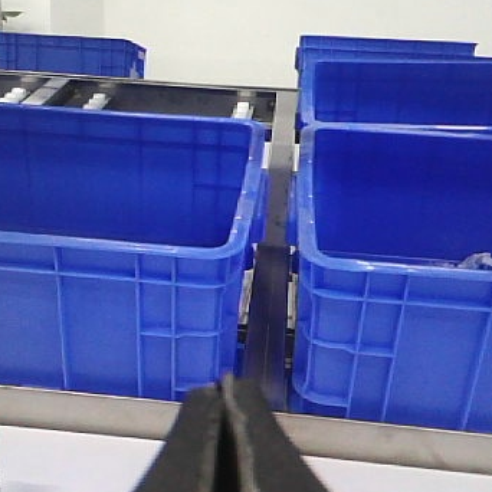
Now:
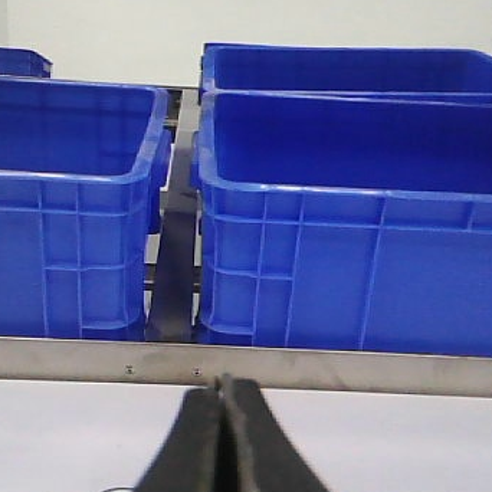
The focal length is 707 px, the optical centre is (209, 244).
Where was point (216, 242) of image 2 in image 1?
[313, 313]
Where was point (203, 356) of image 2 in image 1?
[295, 425]
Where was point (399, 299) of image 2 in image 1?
out of view
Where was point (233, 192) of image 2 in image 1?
[334, 270]
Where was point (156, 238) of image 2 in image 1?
[248, 275]
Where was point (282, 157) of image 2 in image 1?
[382, 193]
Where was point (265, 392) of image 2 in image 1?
[359, 465]
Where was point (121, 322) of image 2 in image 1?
hidden
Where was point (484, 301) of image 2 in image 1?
out of view
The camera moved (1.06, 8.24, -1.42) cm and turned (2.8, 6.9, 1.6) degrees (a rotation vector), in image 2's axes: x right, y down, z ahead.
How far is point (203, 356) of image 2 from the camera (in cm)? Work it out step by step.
In image 1: (295, 425)
Lens distortion: small
Corrected for the turn = (295, 425) rotated by (-2.8, -6.9, -1.6) degrees = (216, 459)
Disparity in y = 459 - 356 = 103 px
Pixels from centre = 459 - 244 = 215 px
Depth = (focal length * move down - pixels from centre * move ahead) / disparity = (707 * 8.24 - 215 * (-1.42)) / 103 = (5825.68 - (-305.3)) / 103 = 6130.98 / 103 = 59.5 cm
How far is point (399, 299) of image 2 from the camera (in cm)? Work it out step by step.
In image 1: out of view, so can't triangulate
Depth by eye ~ 58.3 cm
